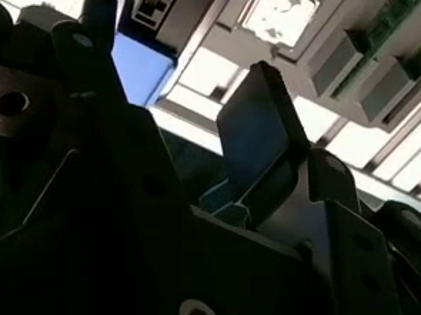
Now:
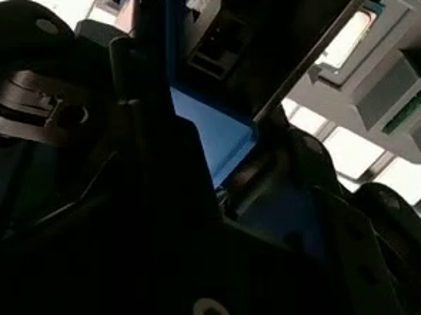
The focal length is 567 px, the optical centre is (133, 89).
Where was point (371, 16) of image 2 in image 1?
[316, 3]
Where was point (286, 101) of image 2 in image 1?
hidden
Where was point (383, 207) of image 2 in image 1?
on the gripper
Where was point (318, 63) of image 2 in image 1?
[275, 41]
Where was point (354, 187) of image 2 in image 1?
hidden
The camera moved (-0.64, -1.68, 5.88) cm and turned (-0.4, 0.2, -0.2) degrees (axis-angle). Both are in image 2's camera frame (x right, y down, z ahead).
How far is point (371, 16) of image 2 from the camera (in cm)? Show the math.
Same point in image 1: (316, 3)
Lens distortion: small
Corrected for the turn = (316, 3) rotated by (0.4, -0.2, 0.2) degrees = (314, 0)
Disparity in x = 314 - 371 = -57 px
Pixels from centre = 314 - 133 = 181 px
Depth = (focal length · move right - pixels from centre · move ahead) / disparity = (567 · (-0.64) - 181 · 5.88) / (-57) = (-362.88 - 1064.28) / (-57) = -1427.16 / (-57) = 25.0 cm
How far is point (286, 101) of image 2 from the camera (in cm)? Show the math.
Same point in image 1: hidden, so can't triangulate
Estimated depth ≈ 29.2 cm
